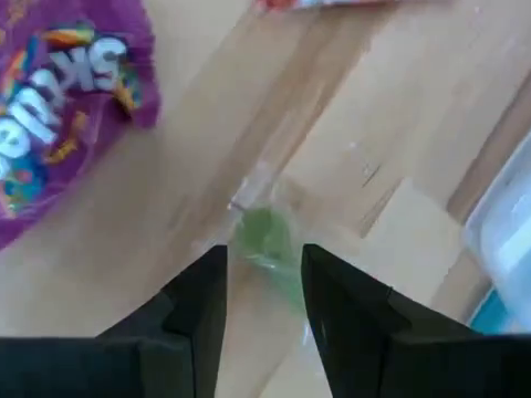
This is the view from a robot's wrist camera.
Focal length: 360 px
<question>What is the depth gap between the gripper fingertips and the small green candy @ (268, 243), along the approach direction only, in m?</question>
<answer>0.018 metres.</answer>
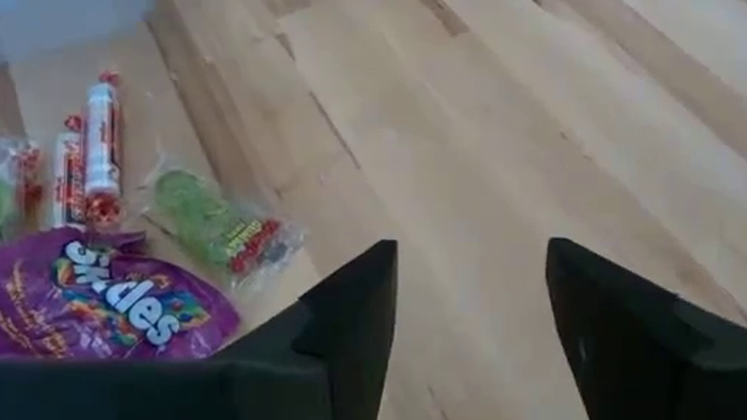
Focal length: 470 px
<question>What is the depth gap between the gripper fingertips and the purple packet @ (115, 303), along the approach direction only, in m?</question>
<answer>0.044 metres.</answer>
